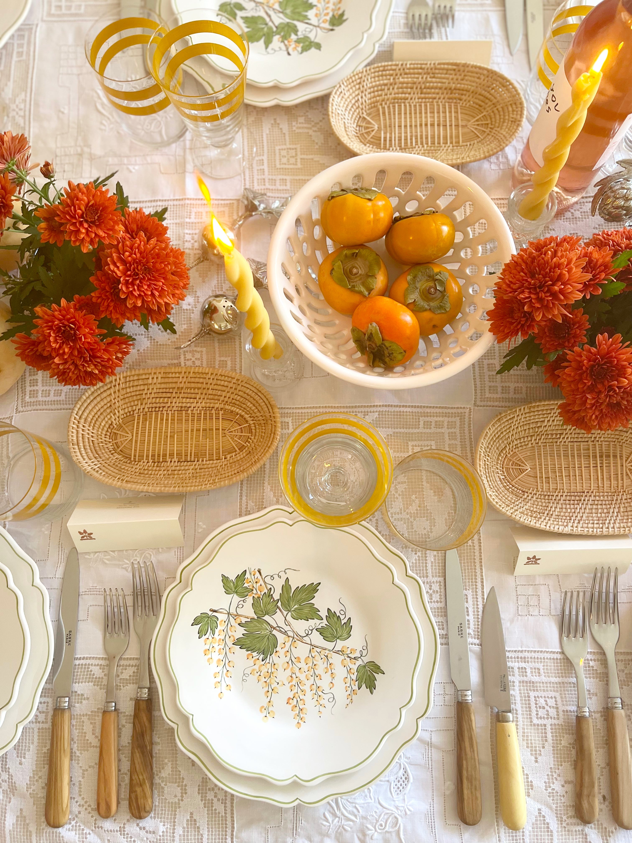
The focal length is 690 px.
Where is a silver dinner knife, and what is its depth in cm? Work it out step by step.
Location: (62, 696)
Edge pixels: (55, 828), (72, 549)
Span in the image = sqrt((72 - 55)^2 + (828 - 549)^2) = 280 px
Real span ≈ 26.5 cm
Depth = focal length * real span / span in the image = 690 * 26.5 / 280 = 65.3 cm
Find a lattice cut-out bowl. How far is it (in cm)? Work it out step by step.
Location: (404, 198)
Edge pixels: (276, 313), (504, 220)
Span in the image = sqrt((504 - 276)^2 + (313 - 220)^2) = 246 px
Real span ≈ 22.7 cm
Depth = focal length * real span / span in the image = 690 * 22.7 / 246 = 63.7 cm
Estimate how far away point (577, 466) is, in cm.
68.7
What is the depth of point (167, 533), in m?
0.673
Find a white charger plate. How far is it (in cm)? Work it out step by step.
Location: (297, 787)
Edge pixels: (165, 719), (438, 653)
Span in the image = sqrt((438 - 165)^2 + (719 - 653)^2) = 281 px
Real span ≈ 26.1 cm
Depth = focal length * real span / span in the image = 690 * 26.1 / 281 = 64.1 cm
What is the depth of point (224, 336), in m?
0.710
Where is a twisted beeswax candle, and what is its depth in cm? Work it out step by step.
Location: (562, 141)
Edge pixels: (527, 218), (604, 50)
Span in the image = sqrt((604 - 527)^2 + (218 - 50)^2) = 185 px
Real span ≈ 15.2 cm
Depth = focal length * real span / span in the image = 690 * 15.2 / 185 = 56.7 cm
